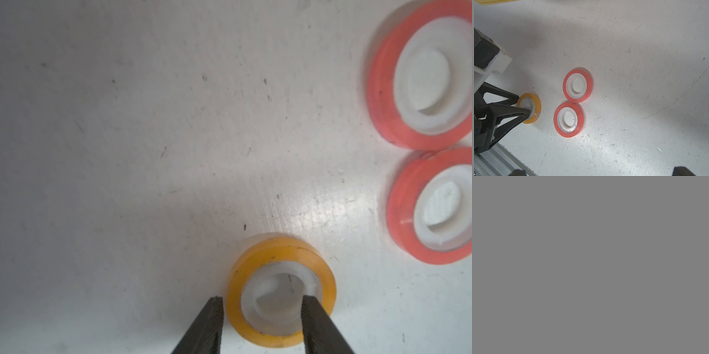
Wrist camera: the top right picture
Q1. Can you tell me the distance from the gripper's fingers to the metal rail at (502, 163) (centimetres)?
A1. 28.0

